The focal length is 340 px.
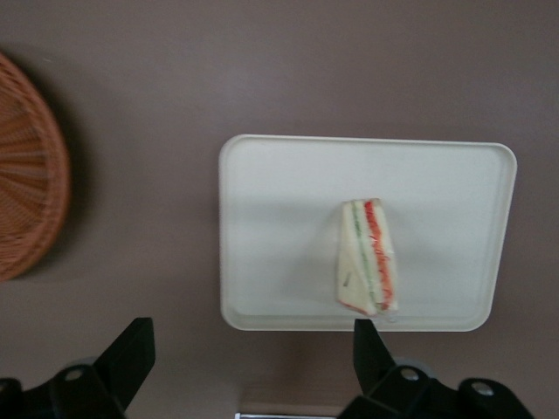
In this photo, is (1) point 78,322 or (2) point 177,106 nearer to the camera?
(2) point 177,106

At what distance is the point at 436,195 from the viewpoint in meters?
0.446

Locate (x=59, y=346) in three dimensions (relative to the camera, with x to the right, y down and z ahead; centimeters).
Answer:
(-31.6, 18.8, 47.8)

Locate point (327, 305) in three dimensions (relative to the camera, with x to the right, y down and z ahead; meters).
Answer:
(0.065, 0.128, 0.477)

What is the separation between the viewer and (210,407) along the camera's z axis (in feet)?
1.670

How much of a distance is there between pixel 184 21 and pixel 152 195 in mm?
211

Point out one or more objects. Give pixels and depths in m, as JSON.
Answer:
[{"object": "sandwich", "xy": [369, 256], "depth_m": 0.403}]

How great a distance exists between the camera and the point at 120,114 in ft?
1.351

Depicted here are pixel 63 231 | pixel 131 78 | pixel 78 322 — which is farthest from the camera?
pixel 78 322

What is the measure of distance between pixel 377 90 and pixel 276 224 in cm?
21.1

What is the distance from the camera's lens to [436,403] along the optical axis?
97mm

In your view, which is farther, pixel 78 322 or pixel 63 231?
pixel 78 322

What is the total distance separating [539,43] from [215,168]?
0.422 m

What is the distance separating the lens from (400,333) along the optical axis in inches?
19.31

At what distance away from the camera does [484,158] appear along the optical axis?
43.6cm

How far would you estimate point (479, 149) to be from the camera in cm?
43.4

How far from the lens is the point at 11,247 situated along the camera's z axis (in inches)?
16.51

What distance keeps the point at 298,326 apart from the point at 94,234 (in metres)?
0.303
